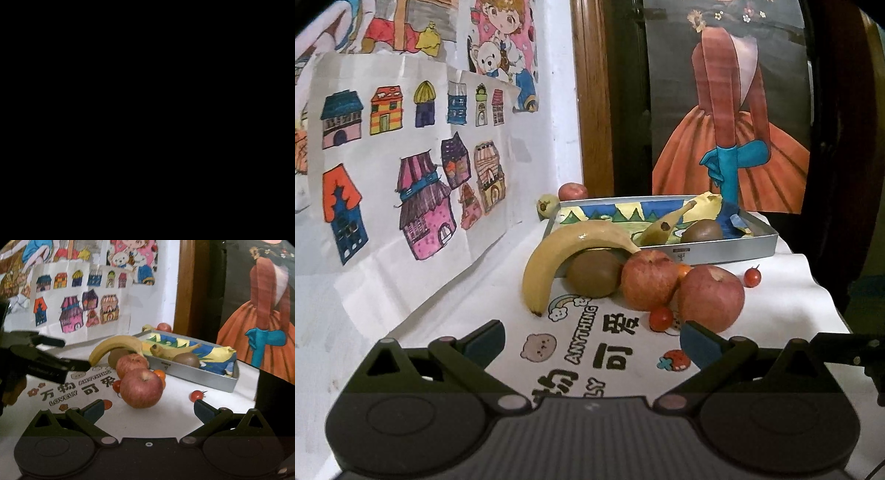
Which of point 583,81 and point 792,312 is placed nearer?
point 792,312

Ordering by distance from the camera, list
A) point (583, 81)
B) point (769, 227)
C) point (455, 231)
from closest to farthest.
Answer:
1. point (455, 231)
2. point (769, 227)
3. point (583, 81)

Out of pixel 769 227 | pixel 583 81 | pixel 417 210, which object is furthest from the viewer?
pixel 583 81

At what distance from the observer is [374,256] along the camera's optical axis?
191mm

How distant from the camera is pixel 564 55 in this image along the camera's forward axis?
1.755 ft

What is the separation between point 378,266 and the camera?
0.20 m

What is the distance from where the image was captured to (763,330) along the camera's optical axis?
0.24m

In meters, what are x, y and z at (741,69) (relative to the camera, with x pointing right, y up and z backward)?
(0.478, 0.598, -0.623)

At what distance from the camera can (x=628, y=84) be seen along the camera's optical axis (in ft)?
2.36

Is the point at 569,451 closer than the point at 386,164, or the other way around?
the point at 569,451

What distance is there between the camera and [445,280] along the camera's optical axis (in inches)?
11.14

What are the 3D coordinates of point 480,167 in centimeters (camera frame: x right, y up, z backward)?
(-15.6, 12.4, -34.5)

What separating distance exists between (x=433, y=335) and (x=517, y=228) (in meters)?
0.28

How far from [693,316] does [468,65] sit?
0.42m

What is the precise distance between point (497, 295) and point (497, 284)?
0.097 ft

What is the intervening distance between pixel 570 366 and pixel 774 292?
0.27 metres

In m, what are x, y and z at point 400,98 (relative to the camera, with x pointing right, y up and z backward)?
(-0.188, 0.155, -0.184)

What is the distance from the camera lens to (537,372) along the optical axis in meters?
0.22

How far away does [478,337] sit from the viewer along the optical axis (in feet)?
0.37

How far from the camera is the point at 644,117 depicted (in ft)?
2.51

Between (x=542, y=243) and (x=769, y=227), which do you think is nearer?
(x=542, y=243)

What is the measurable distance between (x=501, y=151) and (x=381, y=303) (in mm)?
301

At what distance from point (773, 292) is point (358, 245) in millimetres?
454
